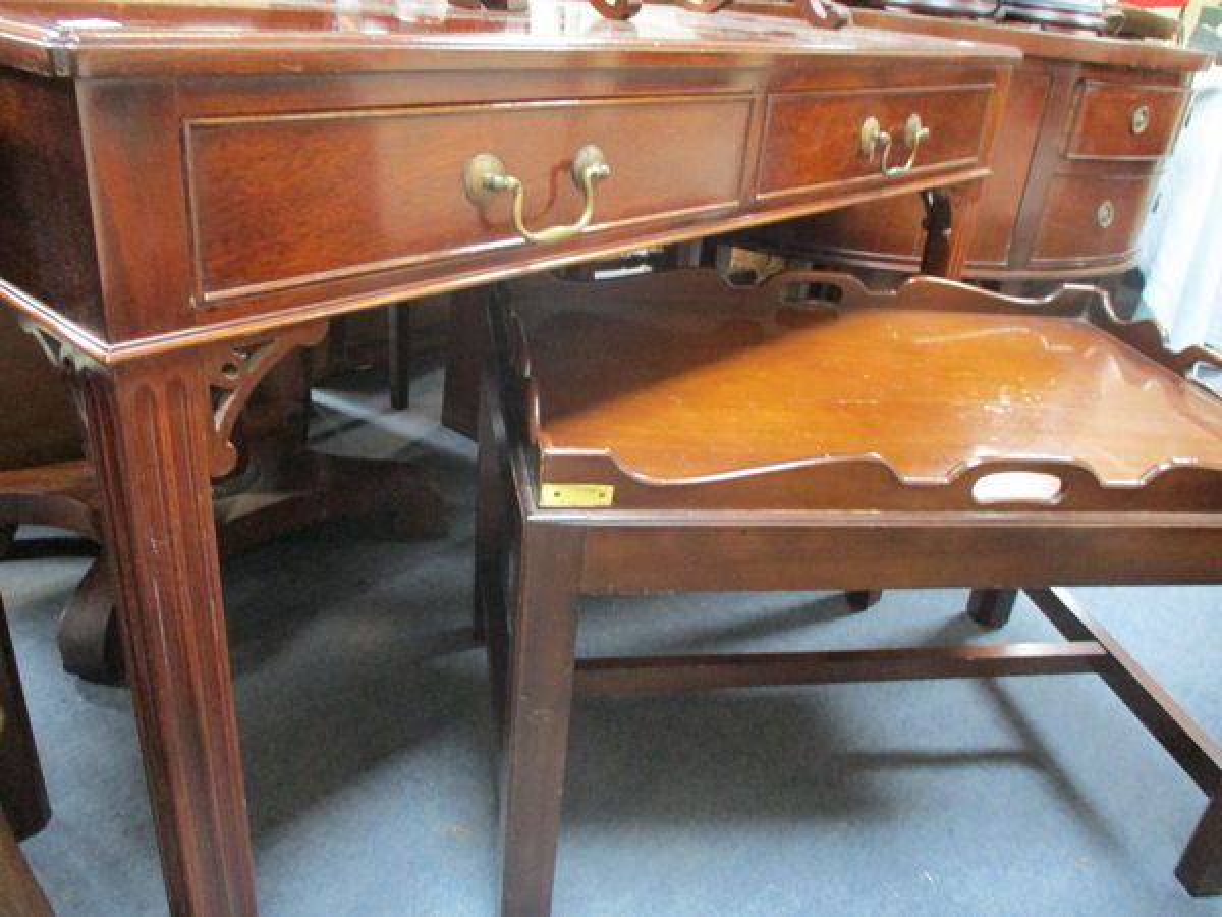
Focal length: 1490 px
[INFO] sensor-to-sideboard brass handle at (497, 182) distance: 115.7 cm
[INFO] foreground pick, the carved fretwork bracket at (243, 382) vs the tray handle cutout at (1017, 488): the carved fretwork bracket
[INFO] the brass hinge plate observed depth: 128.3 cm
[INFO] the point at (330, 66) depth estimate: 102.8 cm
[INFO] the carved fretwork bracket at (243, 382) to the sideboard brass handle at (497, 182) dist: 24.8 cm
